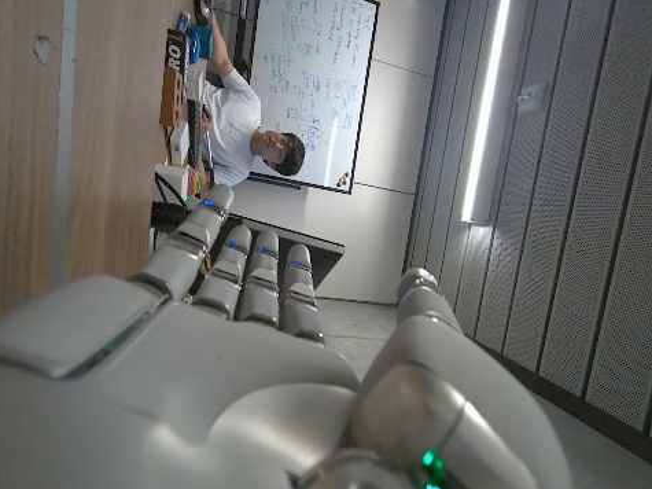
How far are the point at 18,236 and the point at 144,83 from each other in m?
0.285

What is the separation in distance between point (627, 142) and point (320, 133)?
149.9 centimetres

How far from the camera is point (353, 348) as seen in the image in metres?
1.597

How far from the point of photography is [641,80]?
1.199 metres

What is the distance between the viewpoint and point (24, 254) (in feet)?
0.691

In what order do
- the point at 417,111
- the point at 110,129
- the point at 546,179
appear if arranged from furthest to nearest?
the point at 417,111 → the point at 546,179 → the point at 110,129

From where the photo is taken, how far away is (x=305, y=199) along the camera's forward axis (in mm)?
2330

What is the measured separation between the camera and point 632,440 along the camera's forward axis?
1.087 metres

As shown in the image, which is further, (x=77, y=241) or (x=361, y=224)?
(x=361, y=224)

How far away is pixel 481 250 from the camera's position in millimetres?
1847

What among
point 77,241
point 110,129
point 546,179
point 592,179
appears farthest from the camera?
point 546,179

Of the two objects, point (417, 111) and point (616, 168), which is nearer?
point (616, 168)

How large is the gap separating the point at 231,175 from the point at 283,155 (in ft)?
1.006

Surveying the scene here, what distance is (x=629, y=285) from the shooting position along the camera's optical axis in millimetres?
1149

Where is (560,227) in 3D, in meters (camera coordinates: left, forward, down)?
(-1.064, 1.415, -0.070)

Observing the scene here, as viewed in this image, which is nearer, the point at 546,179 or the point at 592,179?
the point at 592,179

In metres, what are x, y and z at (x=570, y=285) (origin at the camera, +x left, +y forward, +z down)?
(-1.058, 1.347, 0.164)

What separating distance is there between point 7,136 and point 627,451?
172.4 cm

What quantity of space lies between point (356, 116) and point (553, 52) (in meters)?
1.073

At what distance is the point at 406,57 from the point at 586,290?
1968mm

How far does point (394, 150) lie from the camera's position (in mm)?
2485

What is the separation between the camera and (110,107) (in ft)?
1.042

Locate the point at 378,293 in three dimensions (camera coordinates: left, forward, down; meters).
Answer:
(-0.438, 2.581, 0.385)
